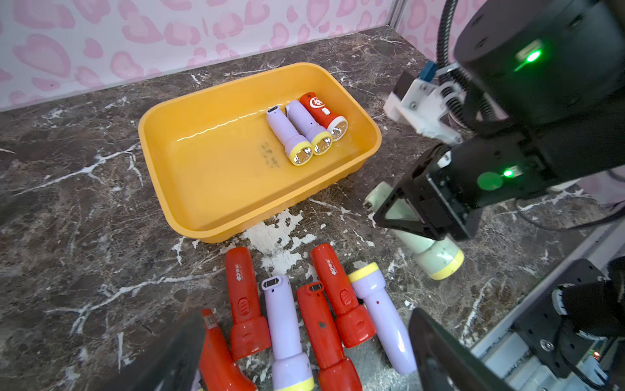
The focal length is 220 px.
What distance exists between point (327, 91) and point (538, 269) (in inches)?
18.48

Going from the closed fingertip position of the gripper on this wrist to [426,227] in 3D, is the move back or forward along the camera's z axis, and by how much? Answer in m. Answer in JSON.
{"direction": "forward", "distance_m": 0.118}

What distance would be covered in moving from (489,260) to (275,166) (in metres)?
0.392

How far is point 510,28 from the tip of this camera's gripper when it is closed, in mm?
166

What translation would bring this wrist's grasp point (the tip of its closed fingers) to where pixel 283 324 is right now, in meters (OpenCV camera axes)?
(-0.027, 0.096, 0.168)

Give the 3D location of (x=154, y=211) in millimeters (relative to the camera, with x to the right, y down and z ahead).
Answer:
(-242, 27, 350)

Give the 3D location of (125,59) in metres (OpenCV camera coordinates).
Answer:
(-0.394, -0.276, 0.480)

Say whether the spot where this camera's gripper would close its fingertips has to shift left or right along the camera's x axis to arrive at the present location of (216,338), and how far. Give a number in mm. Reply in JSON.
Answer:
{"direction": "left", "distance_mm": 103}

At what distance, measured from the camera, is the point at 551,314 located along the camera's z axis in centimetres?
32.0

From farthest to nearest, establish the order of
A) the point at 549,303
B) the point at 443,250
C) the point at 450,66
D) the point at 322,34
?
the point at 322,34, the point at 549,303, the point at 443,250, the point at 450,66

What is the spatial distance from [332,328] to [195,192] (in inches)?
11.25

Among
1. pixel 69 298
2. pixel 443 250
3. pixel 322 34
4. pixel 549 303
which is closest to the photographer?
pixel 443 250

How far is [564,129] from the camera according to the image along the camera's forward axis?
0.132 m

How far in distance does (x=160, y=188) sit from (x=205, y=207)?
0.080m

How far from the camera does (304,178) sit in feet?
1.311

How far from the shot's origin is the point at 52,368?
0.251m

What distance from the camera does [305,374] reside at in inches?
9.43

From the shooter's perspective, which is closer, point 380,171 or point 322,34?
point 380,171

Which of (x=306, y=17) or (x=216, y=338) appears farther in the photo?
(x=306, y=17)

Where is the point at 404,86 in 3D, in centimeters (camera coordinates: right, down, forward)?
(10.6, -10.8, 23.6)

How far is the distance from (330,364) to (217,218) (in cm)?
24.5

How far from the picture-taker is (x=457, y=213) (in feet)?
0.597

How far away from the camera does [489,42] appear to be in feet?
0.388

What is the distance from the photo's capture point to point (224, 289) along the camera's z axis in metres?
0.306

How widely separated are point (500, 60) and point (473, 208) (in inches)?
4.70

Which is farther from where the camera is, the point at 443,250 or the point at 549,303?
the point at 549,303

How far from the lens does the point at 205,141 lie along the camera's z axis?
41.6 cm
